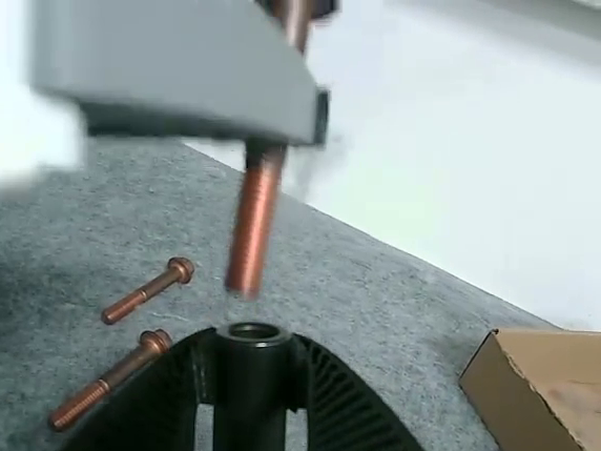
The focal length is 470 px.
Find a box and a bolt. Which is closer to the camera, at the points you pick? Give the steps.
Box: at (557, 391), depth ≈ 35.2 cm
Bolt: at (153, 342), depth ≈ 26.9 cm
Compare the depths: 26.9 < 35.2
Closer: bolt
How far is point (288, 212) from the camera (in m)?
0.477
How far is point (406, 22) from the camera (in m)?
0.395
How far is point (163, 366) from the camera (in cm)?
10.6
